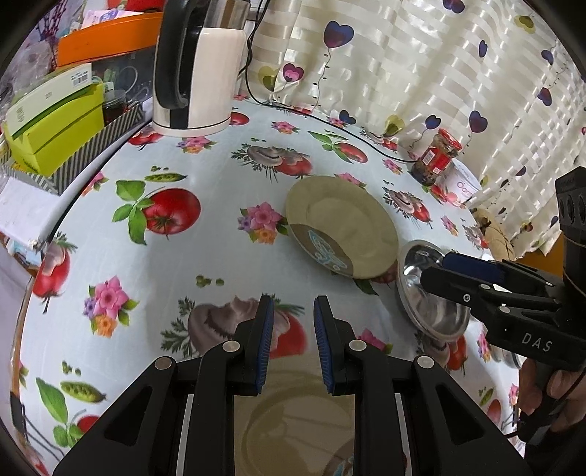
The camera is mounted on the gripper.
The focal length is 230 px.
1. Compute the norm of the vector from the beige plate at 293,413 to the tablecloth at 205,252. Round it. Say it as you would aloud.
Six inches.
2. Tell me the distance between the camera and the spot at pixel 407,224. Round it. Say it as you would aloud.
Thirteen inches.
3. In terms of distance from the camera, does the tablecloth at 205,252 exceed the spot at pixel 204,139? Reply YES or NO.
NO.
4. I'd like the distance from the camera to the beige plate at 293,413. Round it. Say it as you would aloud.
Six inches.
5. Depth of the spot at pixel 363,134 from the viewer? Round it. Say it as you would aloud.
Nineteen inches.
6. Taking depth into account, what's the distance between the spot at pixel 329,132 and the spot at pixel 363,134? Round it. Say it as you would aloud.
Five inches.
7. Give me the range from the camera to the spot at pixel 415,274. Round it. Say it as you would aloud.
Ten inches.
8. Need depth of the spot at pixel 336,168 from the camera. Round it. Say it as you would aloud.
Fourteen inches.
